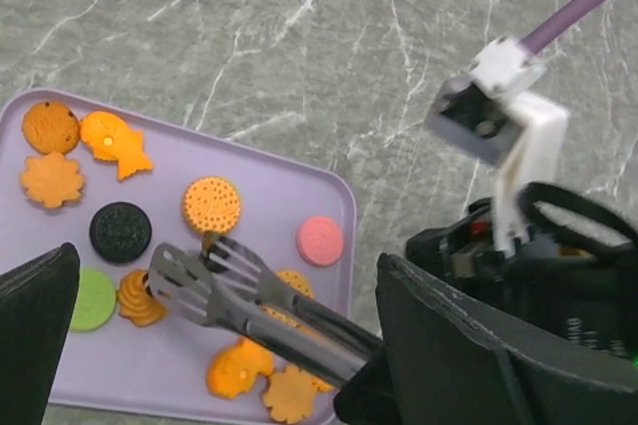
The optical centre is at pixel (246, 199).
How many centimeters is the orange round cookie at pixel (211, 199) from the camera along each axis? The axes are x right, y up, z forward; give signed x, y, z.
Answer:
(-2.8, 0.0, 42.0)
